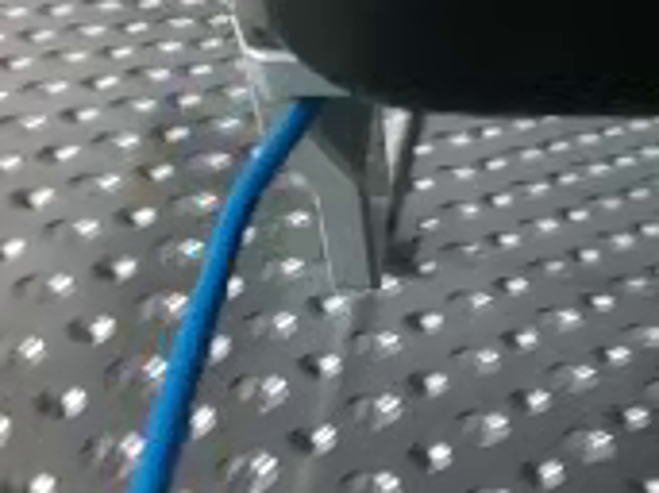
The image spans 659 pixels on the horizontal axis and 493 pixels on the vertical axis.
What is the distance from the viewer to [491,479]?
7.79 inches

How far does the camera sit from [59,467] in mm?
183

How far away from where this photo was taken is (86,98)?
0.290 m

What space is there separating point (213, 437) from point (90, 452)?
0.019m

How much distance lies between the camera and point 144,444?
181 millimetres

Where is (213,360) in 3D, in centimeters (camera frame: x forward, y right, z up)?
(21.1, -2.0, -2.0)

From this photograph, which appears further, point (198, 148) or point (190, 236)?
point (198, 148)

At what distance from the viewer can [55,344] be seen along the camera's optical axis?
20.7cm

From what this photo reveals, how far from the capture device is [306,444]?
19.7cm

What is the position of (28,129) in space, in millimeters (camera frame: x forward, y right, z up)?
(271, -66, 26)

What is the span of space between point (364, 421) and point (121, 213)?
7.5cm

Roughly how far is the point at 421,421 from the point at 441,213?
0.261 ft

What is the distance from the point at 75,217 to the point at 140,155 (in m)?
0.032

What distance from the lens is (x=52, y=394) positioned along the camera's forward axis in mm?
196

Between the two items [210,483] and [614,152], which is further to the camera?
[614,152]

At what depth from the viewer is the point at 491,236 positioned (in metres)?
0.272

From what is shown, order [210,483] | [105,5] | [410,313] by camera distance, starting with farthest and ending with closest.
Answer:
[105,5]
[410,313]
[210,483]
